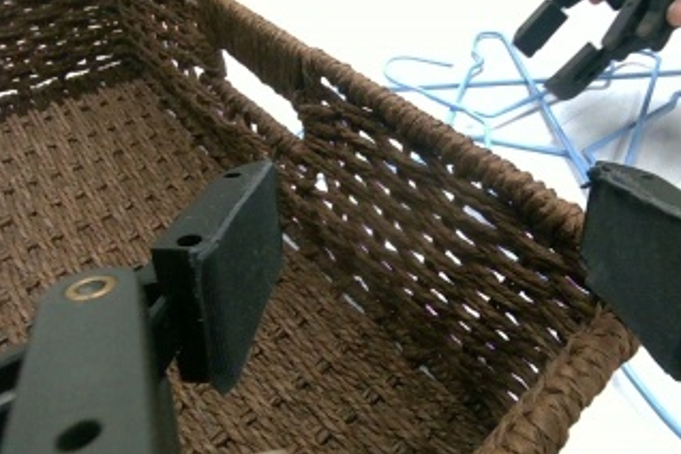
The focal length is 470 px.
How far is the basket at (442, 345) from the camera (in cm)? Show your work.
Real span ≈ 16.7 cm
Edge pixels: (292, 37), (292, 452)
Apparent span = 452 − 37 = 415 px
Depth = focal length × real span ÷ apparent span = 470 × 16.7 ÷ 415 = 18.9 cm
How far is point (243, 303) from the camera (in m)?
0.090
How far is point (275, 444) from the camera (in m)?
0.185
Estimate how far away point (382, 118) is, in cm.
16.6
